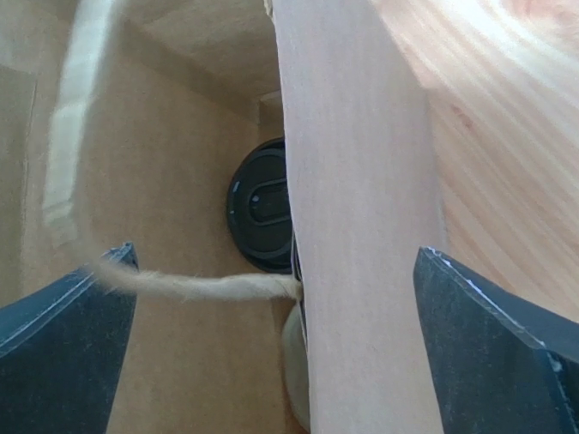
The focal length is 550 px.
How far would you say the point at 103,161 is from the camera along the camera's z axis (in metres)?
0.29

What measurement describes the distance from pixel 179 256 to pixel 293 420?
6.45 inches

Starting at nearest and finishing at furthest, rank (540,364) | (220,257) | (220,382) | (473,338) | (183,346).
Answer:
(540,364)
(473,338)
(183,346)
(220,382)
(220,257)

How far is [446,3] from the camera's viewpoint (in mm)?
447

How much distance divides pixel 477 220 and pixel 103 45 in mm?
287

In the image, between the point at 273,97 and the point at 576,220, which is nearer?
the point at 576,220

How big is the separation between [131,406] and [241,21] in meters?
0.22

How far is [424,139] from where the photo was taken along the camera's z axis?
1.305 feet

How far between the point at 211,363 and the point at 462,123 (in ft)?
0.85

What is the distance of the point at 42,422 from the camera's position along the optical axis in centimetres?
9.1

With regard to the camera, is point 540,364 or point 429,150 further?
point 429,150

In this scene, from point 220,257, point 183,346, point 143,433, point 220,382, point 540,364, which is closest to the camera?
point 540,364

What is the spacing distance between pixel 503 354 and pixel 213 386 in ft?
0.89

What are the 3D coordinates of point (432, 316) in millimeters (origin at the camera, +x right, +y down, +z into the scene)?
(34, 23, 133)

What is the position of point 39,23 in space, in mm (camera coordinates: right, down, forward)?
(-115, -89, 247)

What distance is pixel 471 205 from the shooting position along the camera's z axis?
0.42 metres

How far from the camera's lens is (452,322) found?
118mm

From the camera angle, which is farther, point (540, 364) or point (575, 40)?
point (575, 40)

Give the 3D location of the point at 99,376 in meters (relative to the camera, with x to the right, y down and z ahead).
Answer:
(-0.041, 0.034, 0.119)

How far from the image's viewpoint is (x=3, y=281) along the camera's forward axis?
224 mm

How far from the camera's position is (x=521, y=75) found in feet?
1.36

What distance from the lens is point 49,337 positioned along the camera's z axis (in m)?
0.09

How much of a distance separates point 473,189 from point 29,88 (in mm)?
312
